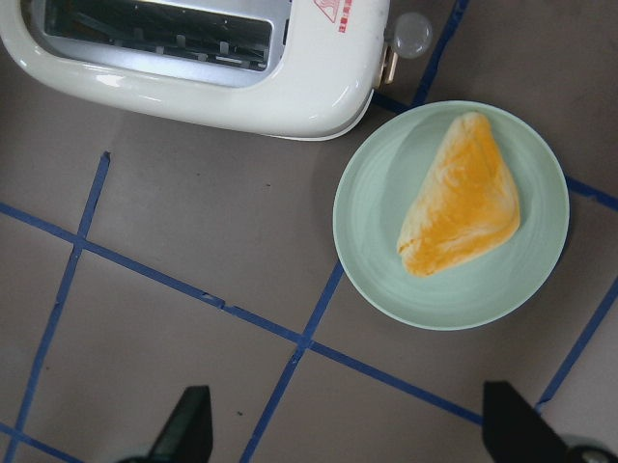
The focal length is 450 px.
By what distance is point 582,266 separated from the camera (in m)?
0.400

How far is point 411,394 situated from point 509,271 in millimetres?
153

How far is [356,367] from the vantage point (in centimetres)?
44.0

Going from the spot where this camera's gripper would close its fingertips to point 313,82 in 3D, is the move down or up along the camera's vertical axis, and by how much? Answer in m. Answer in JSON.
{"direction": "up", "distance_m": 0.139}

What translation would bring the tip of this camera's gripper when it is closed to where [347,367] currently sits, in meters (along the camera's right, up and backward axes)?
(0.021, -0.077, -0.281)

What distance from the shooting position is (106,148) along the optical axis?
1.376 ft

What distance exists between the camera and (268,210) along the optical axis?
41.8cm

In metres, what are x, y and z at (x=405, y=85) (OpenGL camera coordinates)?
(0.078, 0.124, -0.384)

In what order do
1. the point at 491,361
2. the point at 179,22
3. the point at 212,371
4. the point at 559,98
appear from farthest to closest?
the point at 212,371 > the point at 491,361 > the point at 559,98 > the point at 179,22

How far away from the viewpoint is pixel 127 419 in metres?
0.475

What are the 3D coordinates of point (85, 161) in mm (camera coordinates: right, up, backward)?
(-218, 64, -424)

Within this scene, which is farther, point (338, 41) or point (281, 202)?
point (281, 202)

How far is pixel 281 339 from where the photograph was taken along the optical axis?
0.442 m

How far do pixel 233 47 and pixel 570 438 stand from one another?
46.6cm

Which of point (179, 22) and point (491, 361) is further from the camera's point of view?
point (491, 361)

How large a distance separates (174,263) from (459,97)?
11.97 inches

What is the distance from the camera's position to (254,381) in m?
0.453

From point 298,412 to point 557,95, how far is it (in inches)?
15.02

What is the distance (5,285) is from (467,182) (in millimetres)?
462

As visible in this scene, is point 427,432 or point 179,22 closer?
point 179,22

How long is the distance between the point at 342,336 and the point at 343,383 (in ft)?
0.165

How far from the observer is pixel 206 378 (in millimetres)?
457

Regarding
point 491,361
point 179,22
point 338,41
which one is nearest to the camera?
point 338,41

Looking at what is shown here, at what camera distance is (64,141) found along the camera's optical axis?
422 mm

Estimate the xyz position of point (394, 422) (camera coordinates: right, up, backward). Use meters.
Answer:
(0.080, -0.194, -0.447)

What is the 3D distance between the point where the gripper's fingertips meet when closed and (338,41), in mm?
176

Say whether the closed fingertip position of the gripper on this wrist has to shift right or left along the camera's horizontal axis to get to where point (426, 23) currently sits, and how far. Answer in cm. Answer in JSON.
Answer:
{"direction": "right", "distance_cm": 5.2}
